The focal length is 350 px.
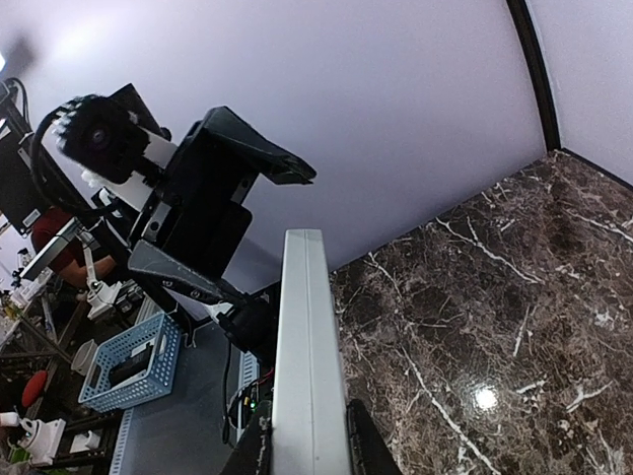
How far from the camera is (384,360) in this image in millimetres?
509

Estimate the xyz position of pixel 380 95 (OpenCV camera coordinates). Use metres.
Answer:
(0.123, -0.267, 0.615)

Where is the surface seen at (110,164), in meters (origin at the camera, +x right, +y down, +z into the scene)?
(-0.114, -0.040, 0.166)

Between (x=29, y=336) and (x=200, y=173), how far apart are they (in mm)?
3664

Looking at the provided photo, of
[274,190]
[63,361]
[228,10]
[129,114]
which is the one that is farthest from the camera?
[63,361]

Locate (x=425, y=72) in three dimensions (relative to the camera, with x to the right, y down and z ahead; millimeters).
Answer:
(213, -319, 601)

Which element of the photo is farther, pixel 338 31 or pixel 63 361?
pixel 63 361

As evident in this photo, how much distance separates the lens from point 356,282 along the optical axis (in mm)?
680

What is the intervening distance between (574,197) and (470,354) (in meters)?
0.38

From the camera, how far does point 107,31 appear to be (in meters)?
0.48

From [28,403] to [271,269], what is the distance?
8.233ft

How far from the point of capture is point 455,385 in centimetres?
41.8

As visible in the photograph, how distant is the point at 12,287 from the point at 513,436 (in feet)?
13.43

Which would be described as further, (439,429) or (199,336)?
(199,336)

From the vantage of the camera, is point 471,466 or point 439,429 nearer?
point 471,466

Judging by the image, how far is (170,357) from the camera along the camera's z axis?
0.74 metres

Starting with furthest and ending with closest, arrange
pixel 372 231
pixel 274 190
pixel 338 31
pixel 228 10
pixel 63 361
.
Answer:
pixel 63 361, pixel 372 231, pixel 274 190, pixel 338 31, pixel 228 10

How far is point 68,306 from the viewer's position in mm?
3043

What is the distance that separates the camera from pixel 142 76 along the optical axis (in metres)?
0.53

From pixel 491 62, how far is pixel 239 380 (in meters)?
0.82

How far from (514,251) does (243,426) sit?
0.55 m

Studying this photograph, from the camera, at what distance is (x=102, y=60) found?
0.50 m

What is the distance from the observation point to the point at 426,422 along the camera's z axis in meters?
0.40
